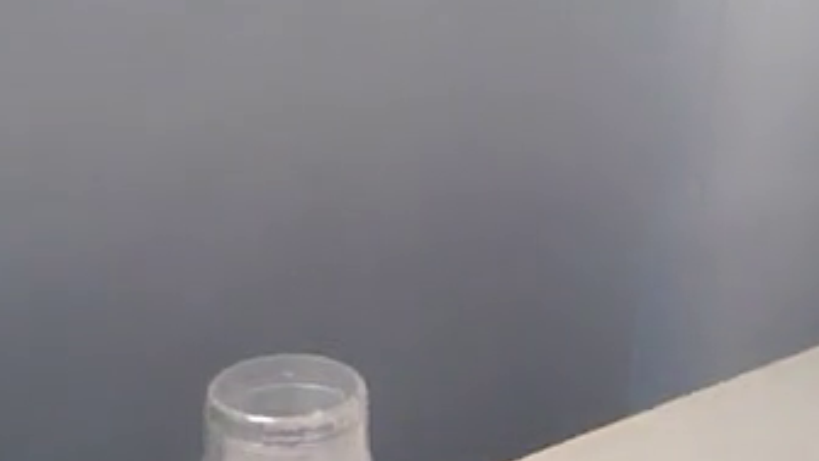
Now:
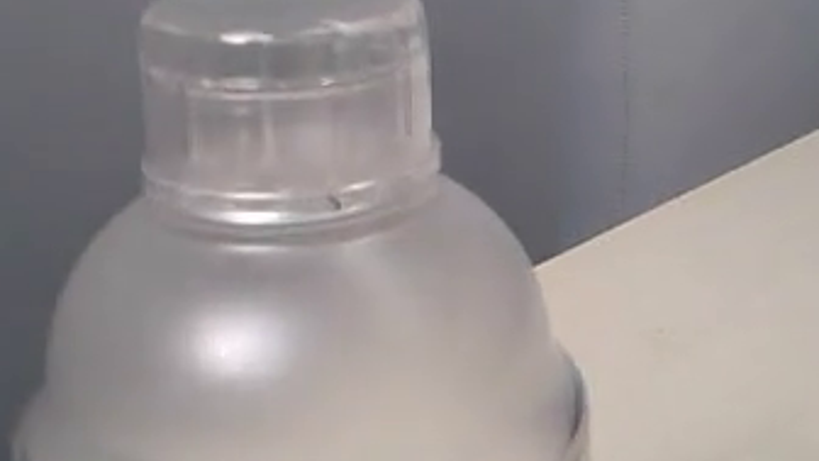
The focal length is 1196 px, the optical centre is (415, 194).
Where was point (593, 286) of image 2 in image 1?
out of view
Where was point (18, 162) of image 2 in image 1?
[155, 304]
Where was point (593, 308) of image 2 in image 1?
out of view
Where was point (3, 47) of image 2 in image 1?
[155, 213]
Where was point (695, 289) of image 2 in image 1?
out of view
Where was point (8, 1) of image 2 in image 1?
[163, 177]
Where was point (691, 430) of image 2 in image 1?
out of view
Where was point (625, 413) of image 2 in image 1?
out of view
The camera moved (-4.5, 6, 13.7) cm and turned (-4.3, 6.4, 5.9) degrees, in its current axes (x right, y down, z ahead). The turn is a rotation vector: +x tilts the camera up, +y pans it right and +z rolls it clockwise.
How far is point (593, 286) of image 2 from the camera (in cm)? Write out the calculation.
In image 1: out of view, so can't triangulate
Depth by eye ≈ 62.3 cm
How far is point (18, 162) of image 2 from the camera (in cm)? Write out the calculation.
In image 1: (155, 304)
Lens distortion: small
Without the rotation = (155, 304) rotated by (4.3, -6.4, -5.9) degrees = (21, 250)
Shift in y = 250 - 162 = 88 px
Pixels from centre = 250 - 194 = 56 px
Depth = (focal length · move down - pixels from centre · move ahead) / shift = (1196 · 6 - 56 · 13.7) / 88 = (7176 - 767.2) / 88 = 6408.8 / 88 = 72.8 cm
